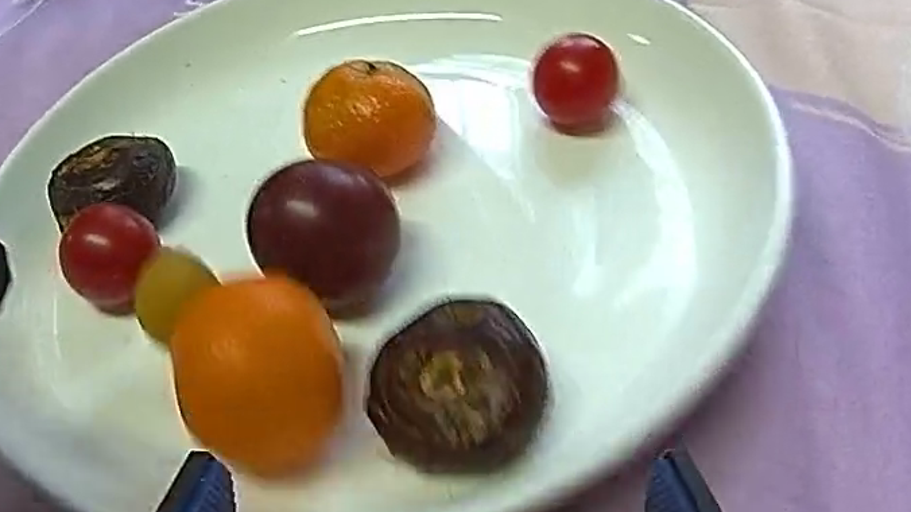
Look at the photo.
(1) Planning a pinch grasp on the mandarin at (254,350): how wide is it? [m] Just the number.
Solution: 0.039
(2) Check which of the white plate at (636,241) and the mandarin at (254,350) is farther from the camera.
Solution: white plate
